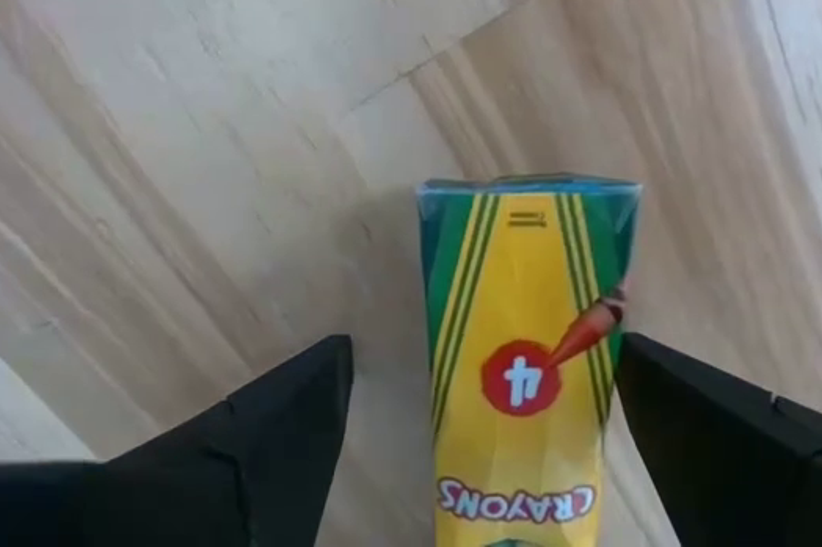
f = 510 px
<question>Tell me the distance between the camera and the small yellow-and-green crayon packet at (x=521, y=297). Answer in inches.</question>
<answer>About 3.2 inches.</answer>
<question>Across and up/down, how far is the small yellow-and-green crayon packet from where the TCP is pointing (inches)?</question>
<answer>0.1 inches right, then 0.9 inches up.</answer>
